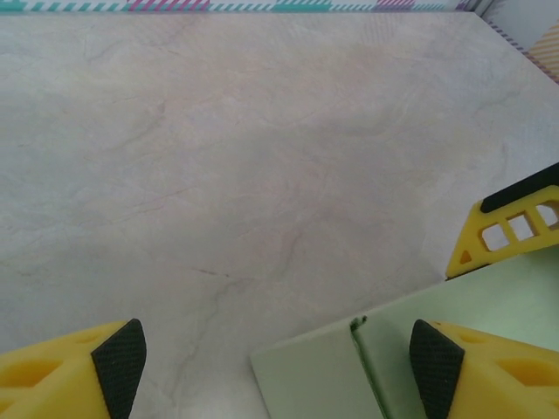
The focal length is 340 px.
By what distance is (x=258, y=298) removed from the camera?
0.199 m

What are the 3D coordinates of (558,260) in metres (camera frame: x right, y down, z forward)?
(0.108, 0.019, 0.130)

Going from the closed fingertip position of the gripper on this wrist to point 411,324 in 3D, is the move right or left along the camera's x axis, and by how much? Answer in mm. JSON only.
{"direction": "right", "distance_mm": 39}

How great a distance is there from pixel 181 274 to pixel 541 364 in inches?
6.50

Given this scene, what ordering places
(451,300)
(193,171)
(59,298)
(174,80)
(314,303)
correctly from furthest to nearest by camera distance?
1. (174,80)
2. (193,171)
3. (314,303)
4. (59,298)
5. (451,300)

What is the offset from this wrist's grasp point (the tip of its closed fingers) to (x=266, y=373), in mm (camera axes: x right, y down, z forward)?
(-4, 41, 67)

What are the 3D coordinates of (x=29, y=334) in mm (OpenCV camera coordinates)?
(-115, 58, 159)

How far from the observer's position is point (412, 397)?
0.091 meters

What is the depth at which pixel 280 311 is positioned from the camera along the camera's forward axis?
0.199 meters

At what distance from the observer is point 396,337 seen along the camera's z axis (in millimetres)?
96

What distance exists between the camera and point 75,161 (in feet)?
0.700

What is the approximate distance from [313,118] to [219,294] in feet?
0.589

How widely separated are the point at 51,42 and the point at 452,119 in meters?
0.380

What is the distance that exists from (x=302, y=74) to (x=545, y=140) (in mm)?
304

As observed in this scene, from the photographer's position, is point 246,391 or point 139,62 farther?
point 139,62

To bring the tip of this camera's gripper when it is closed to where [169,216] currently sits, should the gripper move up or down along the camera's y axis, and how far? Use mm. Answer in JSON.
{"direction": "up", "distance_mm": 32}

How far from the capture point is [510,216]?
0.131 metres

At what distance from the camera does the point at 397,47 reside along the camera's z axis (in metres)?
0.423

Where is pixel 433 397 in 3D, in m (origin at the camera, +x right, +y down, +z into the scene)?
(0.039, 0.045, 0.082)

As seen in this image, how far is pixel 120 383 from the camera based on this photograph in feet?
0.269

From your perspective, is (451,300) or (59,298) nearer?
(451,300)

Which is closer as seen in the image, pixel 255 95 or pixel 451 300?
pixel 451 300

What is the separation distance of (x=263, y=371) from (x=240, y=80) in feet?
0.778

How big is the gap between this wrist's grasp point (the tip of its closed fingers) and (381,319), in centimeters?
3.0

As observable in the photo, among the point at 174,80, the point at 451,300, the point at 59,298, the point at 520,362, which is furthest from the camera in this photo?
the point at 174,80

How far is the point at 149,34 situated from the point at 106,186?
16.9 centimetres

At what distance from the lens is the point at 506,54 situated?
1.676 ft
